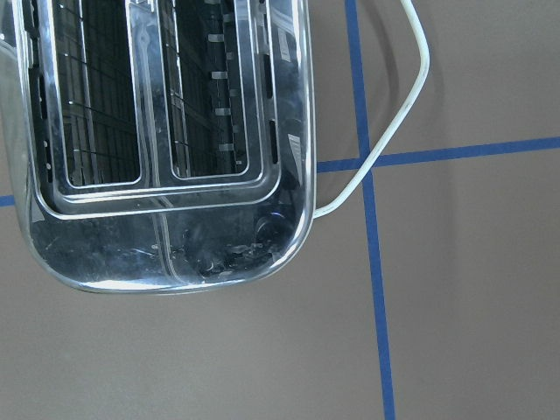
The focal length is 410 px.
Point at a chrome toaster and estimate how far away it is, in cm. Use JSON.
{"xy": [165, 140], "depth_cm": 19.5}
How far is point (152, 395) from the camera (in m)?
0.391
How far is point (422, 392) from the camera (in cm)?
37.8
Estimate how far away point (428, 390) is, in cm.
37.7
